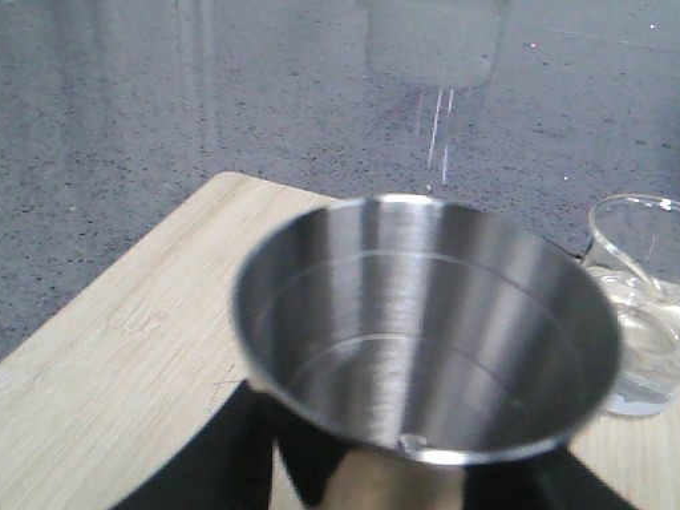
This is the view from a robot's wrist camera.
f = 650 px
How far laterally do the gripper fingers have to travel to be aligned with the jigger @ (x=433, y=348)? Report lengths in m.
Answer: 0.010 right
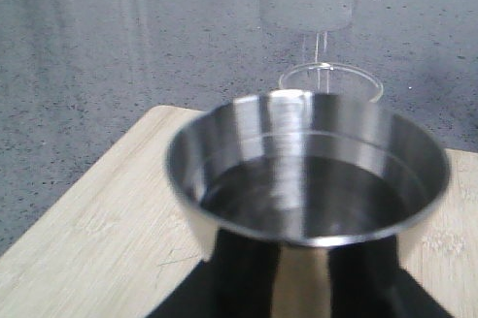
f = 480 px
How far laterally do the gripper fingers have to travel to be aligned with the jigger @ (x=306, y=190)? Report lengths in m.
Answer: 0.002 right
